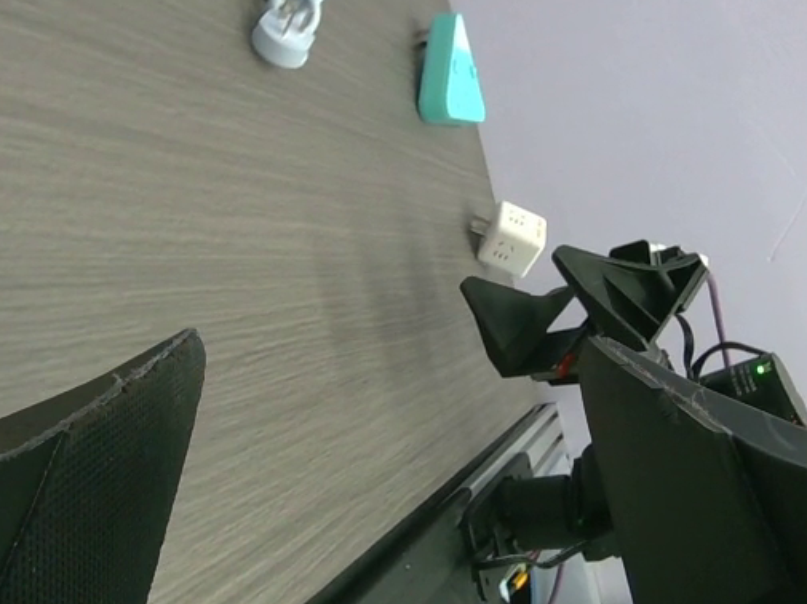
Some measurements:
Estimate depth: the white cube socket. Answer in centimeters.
About 67.3cm.
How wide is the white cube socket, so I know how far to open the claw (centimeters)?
About 8.2cm.
